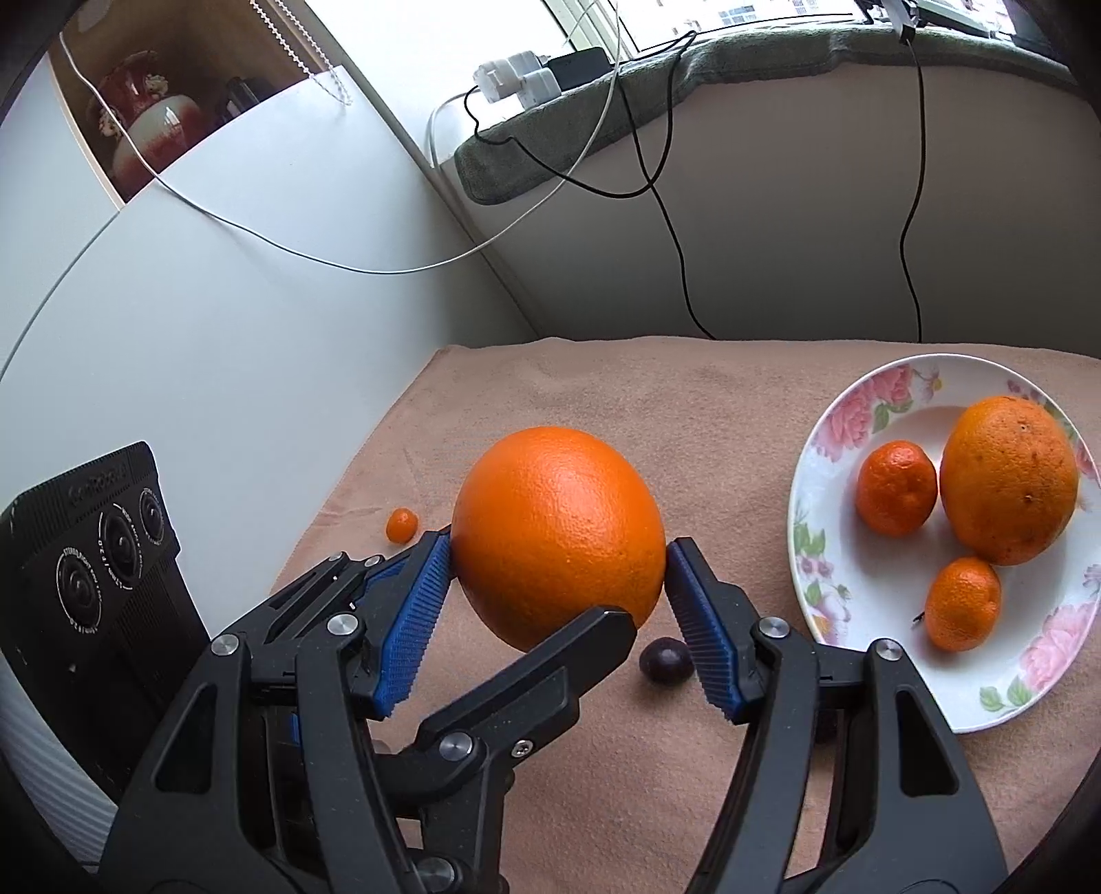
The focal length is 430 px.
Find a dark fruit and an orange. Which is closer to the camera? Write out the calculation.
Dark fruit: pixel (667, 659), depth: about 15.7 cm
Orange: pixel (556, 526), depth: about 9.8 cm
Comparison: 9.8 < 15.7
Closer to the camera: orange
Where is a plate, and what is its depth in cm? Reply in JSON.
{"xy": [861, 584], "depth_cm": 13.5}
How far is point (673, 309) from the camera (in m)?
0.444
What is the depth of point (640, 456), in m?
0.256
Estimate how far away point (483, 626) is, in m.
0.233
